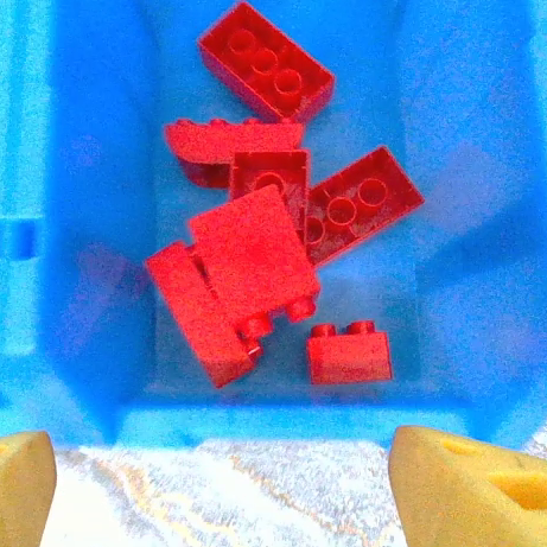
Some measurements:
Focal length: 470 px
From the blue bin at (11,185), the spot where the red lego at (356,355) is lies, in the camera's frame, 4.5in right, 2.3in down and 2.1in forward.
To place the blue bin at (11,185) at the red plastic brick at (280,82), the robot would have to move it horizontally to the right in the image.
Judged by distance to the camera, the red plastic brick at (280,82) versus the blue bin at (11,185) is farther.
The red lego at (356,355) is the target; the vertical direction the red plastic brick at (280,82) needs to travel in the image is down.
